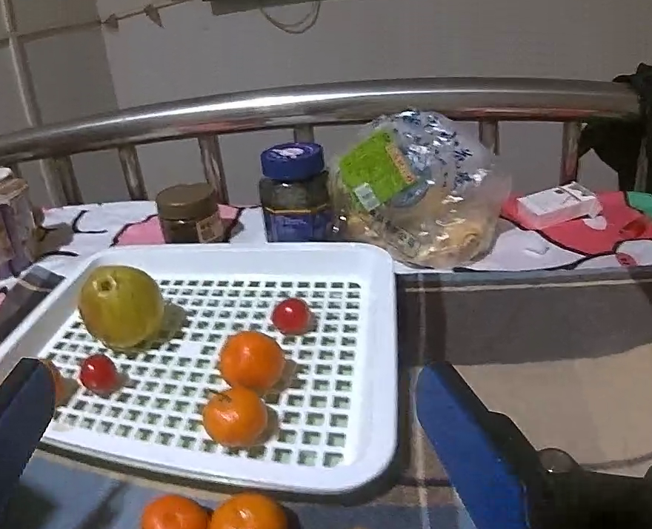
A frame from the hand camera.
(1) Can you tell how far the point at [288, 82] is from the camera (centimetres)? Just the number.
Solution: 157.4
(2) Estimate the true distance between the point at [338, 194] and the point at [222, 208]. Give it in centimetres. Just the number.
Solution: 21.2
(3) How far from the camera would you say the point at [159, 337] is (centimetres)? Just the number.
Solution: 36.5
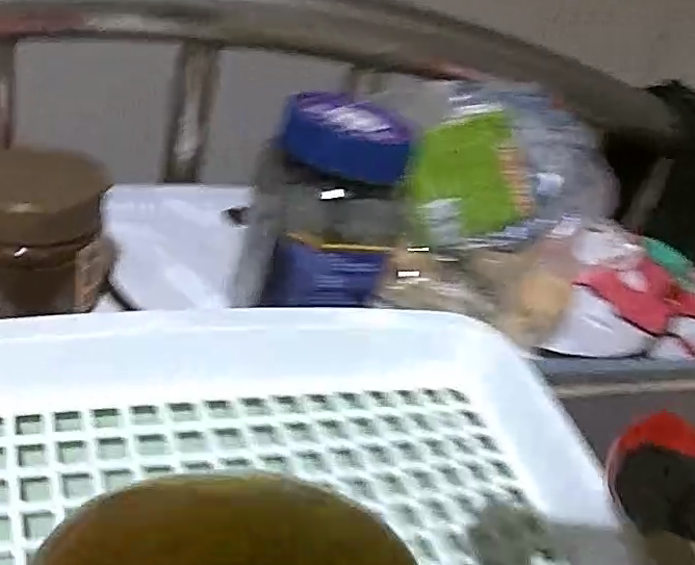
(4) Can you tell how far the point at [326, 157] is from the camera (centimetres)? Just the number.
Solution: 27.0
(5) Estimate the true distance between the point at [534, 152] and the point at [445, 239]. Give it in centimetres. Just the number.
Solution: 7.3
(6) How far from the camera would you say the point at [3, 409] is (centimetres)? Just the number.
Solution: 22.0
